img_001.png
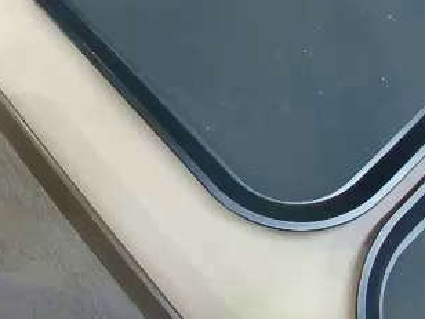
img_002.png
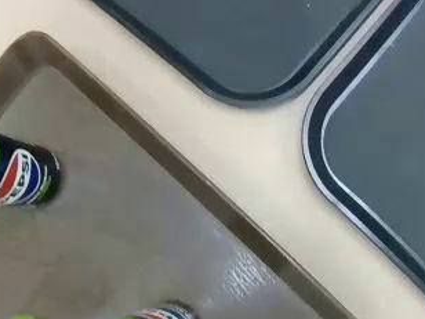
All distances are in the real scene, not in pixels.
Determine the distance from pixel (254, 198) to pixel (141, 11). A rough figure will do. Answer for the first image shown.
approx. 5 inches
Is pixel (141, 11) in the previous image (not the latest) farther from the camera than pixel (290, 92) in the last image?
no
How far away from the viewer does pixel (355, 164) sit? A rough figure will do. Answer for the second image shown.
approx. 14 inches
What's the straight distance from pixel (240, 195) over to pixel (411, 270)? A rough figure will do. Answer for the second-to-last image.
approx. 4 inches
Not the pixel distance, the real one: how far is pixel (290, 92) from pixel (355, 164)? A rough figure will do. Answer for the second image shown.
approx. 3 inches
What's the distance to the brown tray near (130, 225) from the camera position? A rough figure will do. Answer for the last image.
approx. 15 inches
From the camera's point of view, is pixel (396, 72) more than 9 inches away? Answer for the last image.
yes
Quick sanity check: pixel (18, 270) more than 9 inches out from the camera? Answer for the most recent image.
yes
